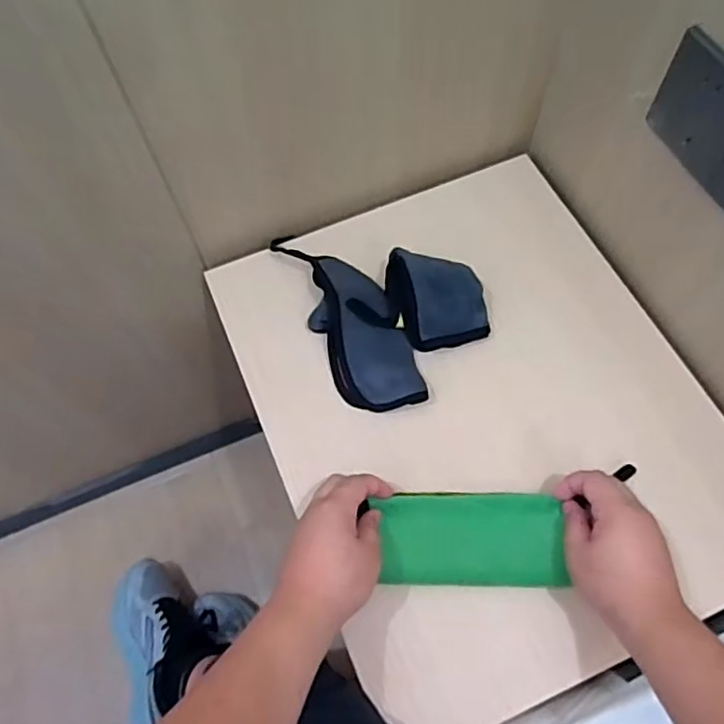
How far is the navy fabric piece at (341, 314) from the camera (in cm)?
60.7
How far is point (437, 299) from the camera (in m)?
0.580
